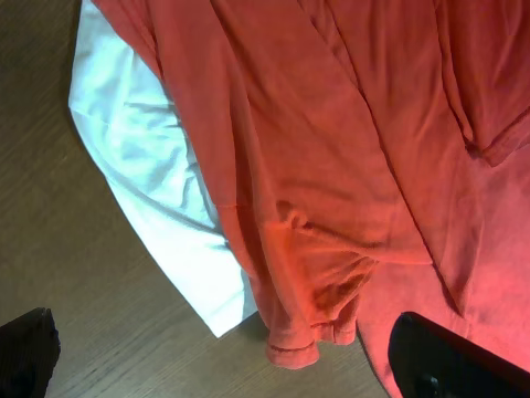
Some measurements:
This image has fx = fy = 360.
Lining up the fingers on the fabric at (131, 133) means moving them 6.8 cm left and 0.5 cm up.
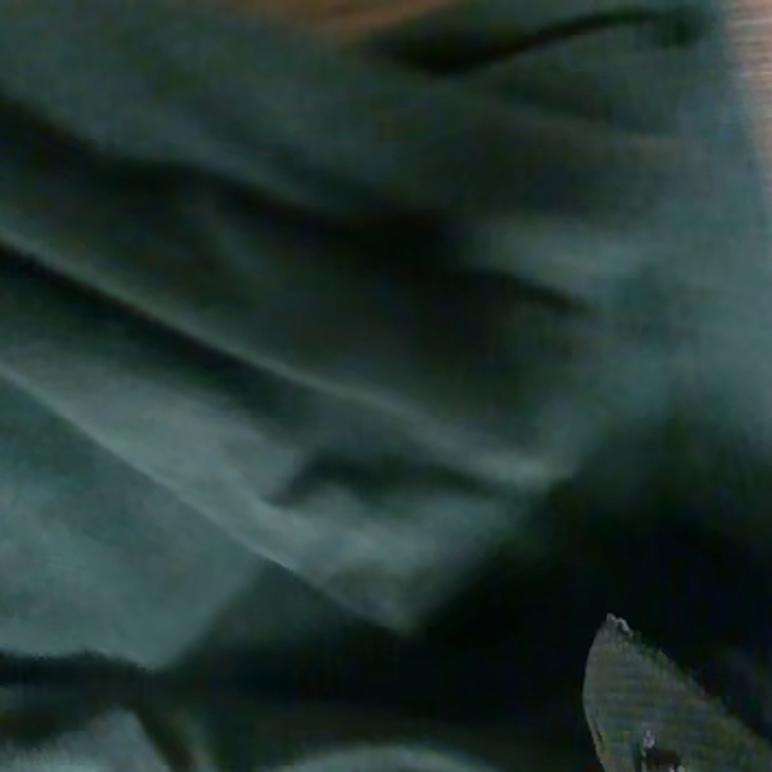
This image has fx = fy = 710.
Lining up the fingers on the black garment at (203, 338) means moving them 1.6 cm left and 2.5 cm up.
